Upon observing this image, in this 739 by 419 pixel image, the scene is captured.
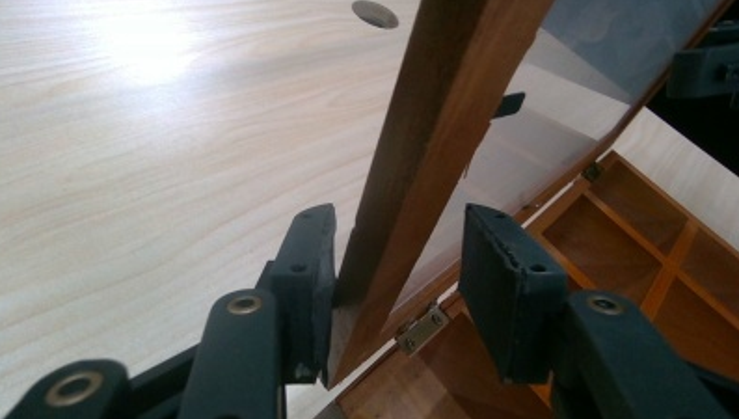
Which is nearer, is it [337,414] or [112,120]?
[337,414]

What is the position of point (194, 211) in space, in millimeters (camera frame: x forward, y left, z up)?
(205, 91, -1)

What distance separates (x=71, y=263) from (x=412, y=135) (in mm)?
178

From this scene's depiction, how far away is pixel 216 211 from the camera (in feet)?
0.689

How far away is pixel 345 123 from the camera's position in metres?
0.286

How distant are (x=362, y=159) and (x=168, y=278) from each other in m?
0.141

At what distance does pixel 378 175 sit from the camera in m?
0.070

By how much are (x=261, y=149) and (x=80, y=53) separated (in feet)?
0.419

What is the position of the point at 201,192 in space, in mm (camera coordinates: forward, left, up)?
(213, 90, 9)

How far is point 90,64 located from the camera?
0.240 metres

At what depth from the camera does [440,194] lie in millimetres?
77

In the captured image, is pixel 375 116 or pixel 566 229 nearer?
pixel 566 229

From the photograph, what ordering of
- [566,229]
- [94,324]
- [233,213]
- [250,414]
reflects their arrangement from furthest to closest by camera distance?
[566,229] > [233,213] > [94,324] > [250,414]

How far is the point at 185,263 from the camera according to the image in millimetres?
187

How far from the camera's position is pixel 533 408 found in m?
0.194

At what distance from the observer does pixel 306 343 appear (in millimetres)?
75

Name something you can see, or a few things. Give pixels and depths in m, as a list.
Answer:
- lid rail (447, 110): 0.058 m
